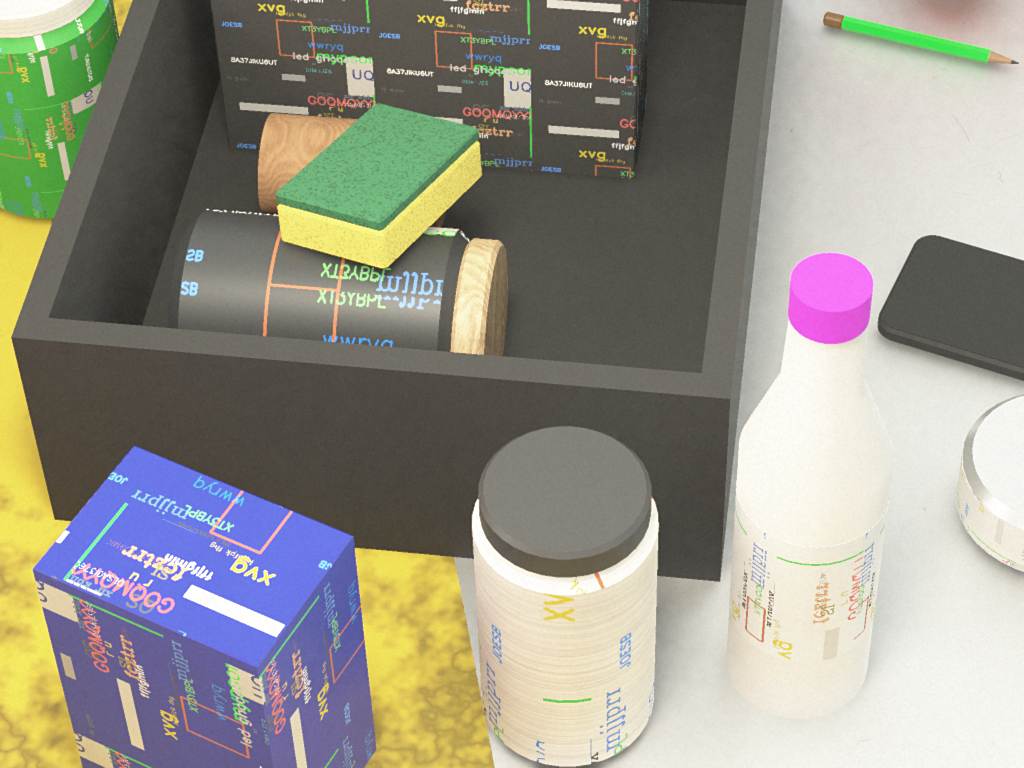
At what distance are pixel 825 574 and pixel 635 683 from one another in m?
0.092

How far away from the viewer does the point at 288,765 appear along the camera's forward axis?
1.026 meters

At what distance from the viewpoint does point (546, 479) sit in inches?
40.20

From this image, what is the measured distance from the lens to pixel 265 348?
1.100 m

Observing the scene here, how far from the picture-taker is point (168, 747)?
1.044 meters

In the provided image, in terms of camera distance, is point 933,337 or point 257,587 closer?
point 257,587

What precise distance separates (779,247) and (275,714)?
1.385 feet

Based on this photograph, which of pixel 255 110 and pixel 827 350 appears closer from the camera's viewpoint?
pixel 827 350

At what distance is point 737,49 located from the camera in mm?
1397

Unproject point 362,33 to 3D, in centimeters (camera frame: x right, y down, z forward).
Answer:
(-7.2, -17.0, 128.7)

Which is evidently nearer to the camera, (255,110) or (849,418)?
(849,418)

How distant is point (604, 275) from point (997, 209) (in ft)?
0.658

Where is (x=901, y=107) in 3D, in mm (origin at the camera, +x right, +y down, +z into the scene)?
(200, -142, 1368)

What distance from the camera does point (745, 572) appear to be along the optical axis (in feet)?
3.494

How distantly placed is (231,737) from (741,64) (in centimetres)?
40.4

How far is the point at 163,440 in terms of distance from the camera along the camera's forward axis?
3.755 feet

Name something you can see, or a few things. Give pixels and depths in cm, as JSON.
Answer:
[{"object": "bottle", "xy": [811, 506], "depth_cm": 101.2}, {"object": "jar", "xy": [566, 594], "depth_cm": 100.9}]

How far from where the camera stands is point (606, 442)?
103.3cm
